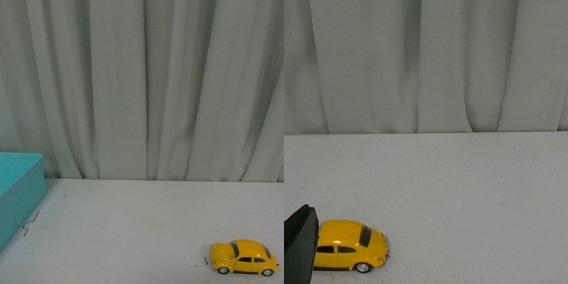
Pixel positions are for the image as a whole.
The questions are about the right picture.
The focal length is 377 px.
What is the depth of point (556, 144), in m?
0.58
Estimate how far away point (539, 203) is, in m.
0.48
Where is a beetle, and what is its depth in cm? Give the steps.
Position in the image: (349, 243)
Edges: (350, 270), (354, 221)
Apparent size = √((354 − 350)² + (270 − 221)²) = 49 px
Real size ≈ 4.9 cm
Depth = focal length × real size ÷ apparent size = 377 × 4.9 ÷ 49 = 37.7 cm
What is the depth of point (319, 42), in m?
0.50
